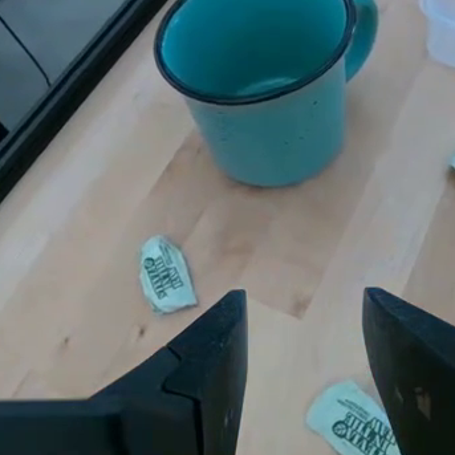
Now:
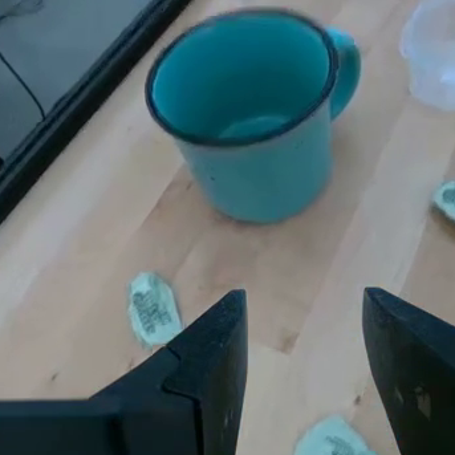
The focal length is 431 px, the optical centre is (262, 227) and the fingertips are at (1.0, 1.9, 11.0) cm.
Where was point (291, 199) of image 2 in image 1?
[305, 161]
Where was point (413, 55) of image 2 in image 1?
[432, 11]
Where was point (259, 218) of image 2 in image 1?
[271, 181]
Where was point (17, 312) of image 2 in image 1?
[29, 278]
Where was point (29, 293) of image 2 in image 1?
[40, 259]
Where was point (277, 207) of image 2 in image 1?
[291, 170]
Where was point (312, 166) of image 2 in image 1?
[327, 127]
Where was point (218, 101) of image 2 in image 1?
[229, 61]
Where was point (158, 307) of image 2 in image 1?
[169, 272]
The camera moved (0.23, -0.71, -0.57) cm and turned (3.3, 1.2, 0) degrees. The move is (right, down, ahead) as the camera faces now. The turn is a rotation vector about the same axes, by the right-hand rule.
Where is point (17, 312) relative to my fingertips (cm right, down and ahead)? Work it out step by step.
In image 1: (29, 278)
Lens distortion: small
With the camera's turn undone = (29, 278) rotated by (-3.3, -1.2, 0) degrees = (15, 304)
Shift in y = 304 - 312 = -8 px, too small to triangulate
Estimated depth ≈ 29.7 cm
Right of the camera = (x - centre x) * depth / focal length = (17 - 262) * 29.7 / 431 = -16.9 cm
Down from the camera = (y - centre y) * depth / focal length = (312 - 227) * 29.7 / 431 = 5.9 cm
From the fingertips = (right, down, depth) - fingertips = (-16.9, 5.9, 29.7) - (1.0, 1.9, 11.0) = (-17.9, 4.0, 18.7) cm
Between the fingers? no
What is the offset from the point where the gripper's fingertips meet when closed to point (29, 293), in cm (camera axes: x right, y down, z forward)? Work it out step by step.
In image 1: (40, 259)
Lens distortion: small
With the camera's turn undone = (40, 259) rotated by (-3.3, -1.2, 0) degrees = (27, 285)
Shift in y = 285 - 293 = -8 px, too small to triangulate
Estimated depth ≈ 30.3 cm
Right of the camera = (x - centre x) * depth / focal length = (29 - 262) * 30.3 / 431 = -16.4 cm
Down from the camera = (y - centre y) * depth / focal length = (293 - 227) * 30.3 / 431 = 4.6 cm
From the fingertips = (right, down, depth) - fingertips = (-16.4, 4.6, 30.3) - (1.0, 1.9, 11.0) = (-17.4, 2.7, 19.3) cm
Between the fingers? no
